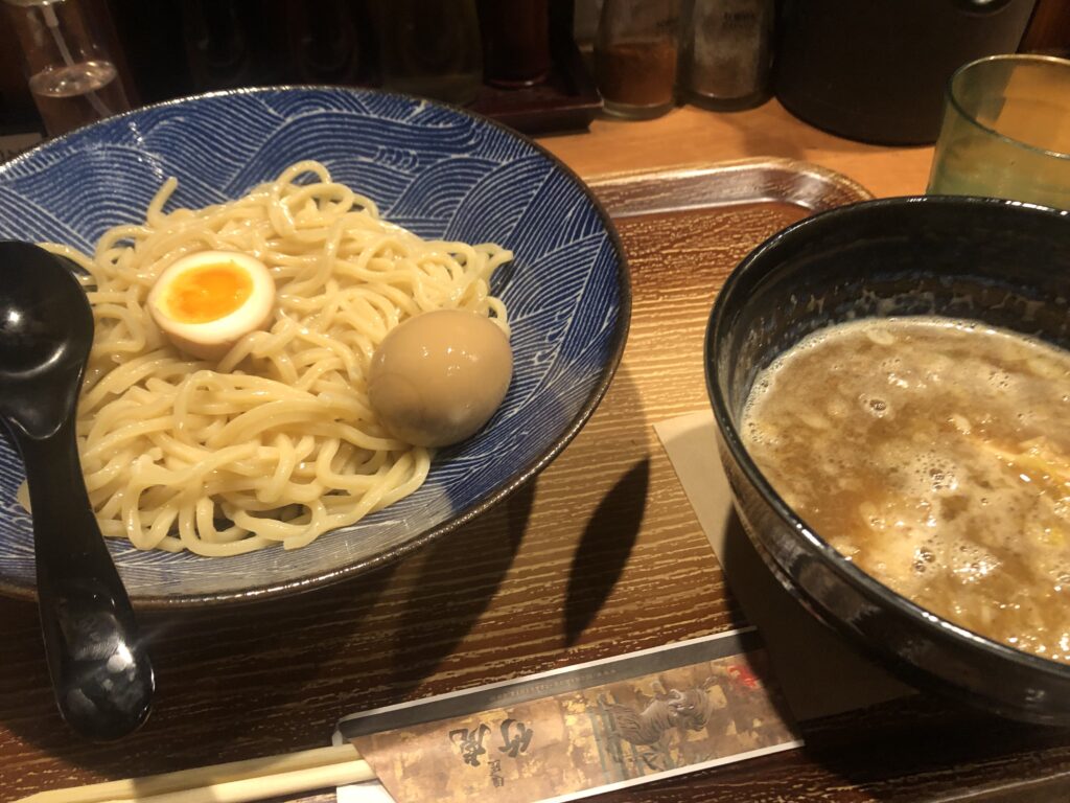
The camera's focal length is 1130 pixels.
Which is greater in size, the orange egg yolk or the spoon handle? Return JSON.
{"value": "spoon handle"}

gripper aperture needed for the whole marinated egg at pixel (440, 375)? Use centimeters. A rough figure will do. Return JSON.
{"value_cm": 5}

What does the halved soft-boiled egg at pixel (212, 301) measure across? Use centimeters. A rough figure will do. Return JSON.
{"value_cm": 4}

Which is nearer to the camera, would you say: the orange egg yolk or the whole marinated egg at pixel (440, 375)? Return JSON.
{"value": "whole marinated egg"}

